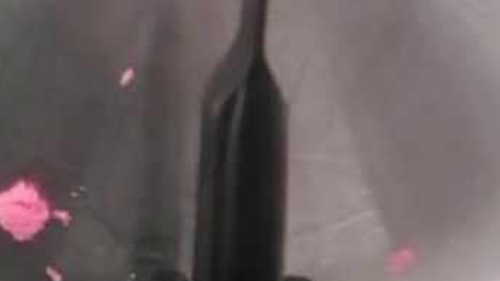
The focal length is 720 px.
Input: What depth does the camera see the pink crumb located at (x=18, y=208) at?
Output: 13.5 centimeters
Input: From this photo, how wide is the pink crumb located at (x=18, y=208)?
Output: 1.1 centimeters
